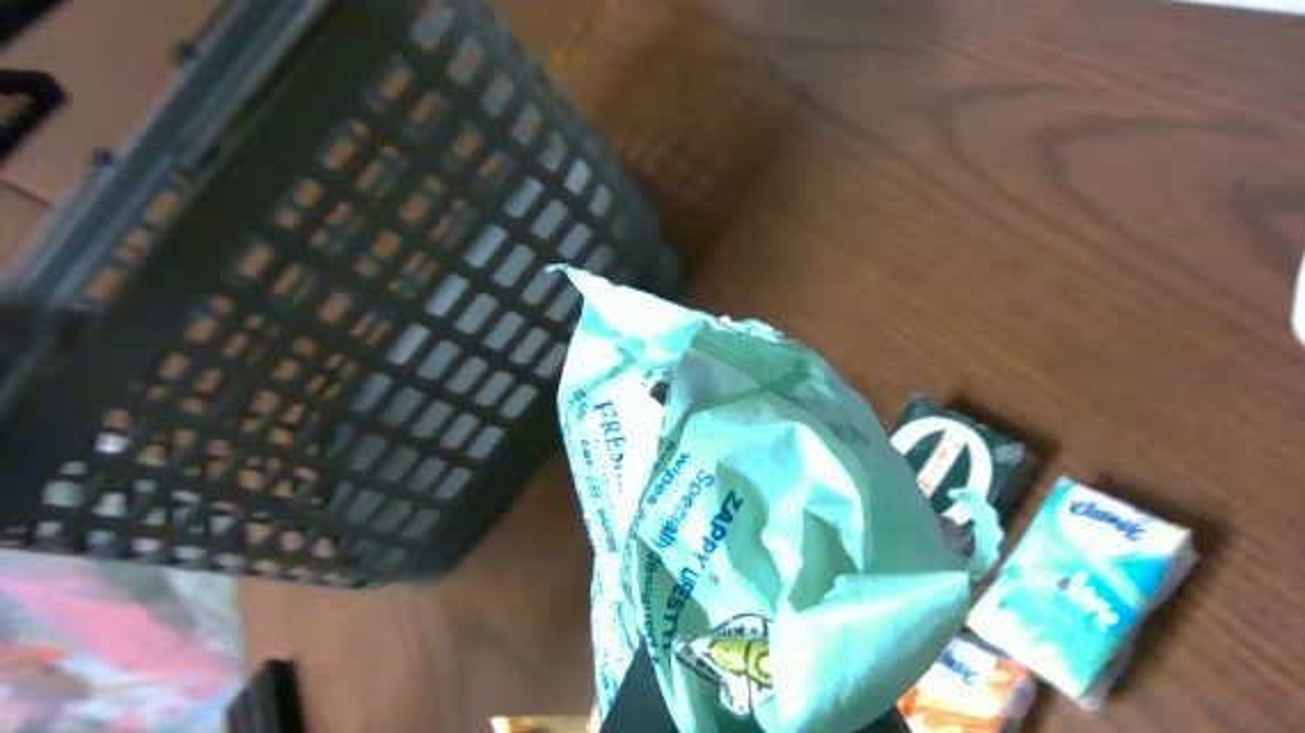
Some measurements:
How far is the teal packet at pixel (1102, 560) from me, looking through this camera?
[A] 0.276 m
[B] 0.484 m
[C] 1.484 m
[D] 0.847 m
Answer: [A] 0.276 m
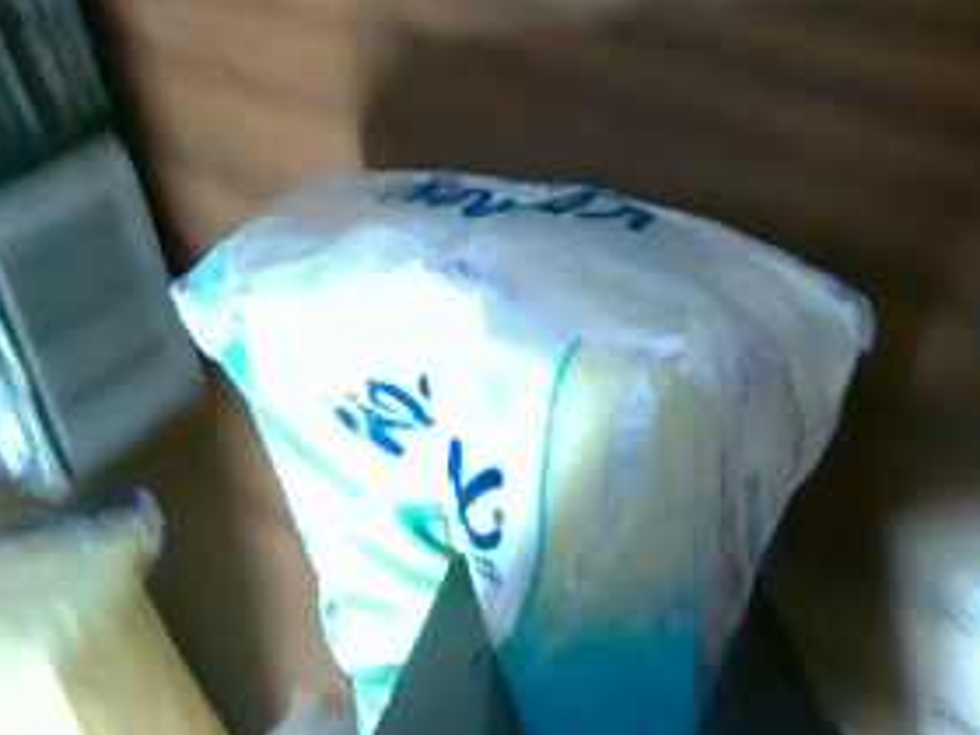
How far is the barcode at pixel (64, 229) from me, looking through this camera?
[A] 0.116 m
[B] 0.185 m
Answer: [A] 0.116 m
